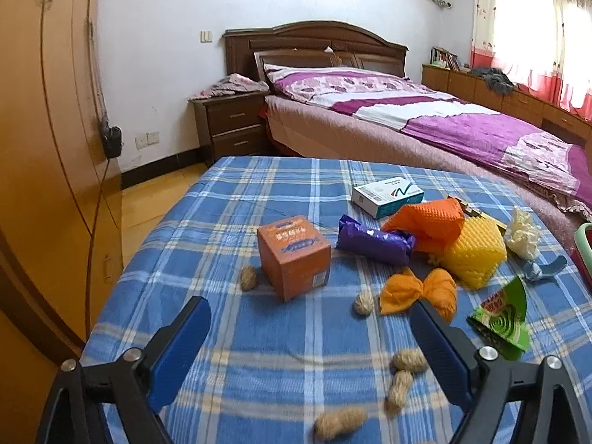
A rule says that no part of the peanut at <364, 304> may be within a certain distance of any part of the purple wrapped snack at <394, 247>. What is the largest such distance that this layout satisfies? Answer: about 3.9 centimetres
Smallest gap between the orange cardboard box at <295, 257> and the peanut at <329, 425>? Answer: about 9.6 centimetres
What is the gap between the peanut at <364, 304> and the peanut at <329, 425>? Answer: about 7.9 centimetres
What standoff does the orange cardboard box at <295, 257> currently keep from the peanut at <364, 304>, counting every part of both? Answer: about 2.9 centimetres
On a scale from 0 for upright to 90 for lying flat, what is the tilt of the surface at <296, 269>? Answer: about 3 degrees
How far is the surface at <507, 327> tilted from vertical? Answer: about 70 degrees
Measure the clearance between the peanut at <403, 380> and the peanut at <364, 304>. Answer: about 5.5 centimetres
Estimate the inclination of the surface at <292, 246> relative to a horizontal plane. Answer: about 1 degree
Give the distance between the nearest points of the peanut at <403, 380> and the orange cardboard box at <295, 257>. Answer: about 9.5 centimetres
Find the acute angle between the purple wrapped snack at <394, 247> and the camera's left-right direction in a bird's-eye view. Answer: about 22 degrees
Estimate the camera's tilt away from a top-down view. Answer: about 54 degrees
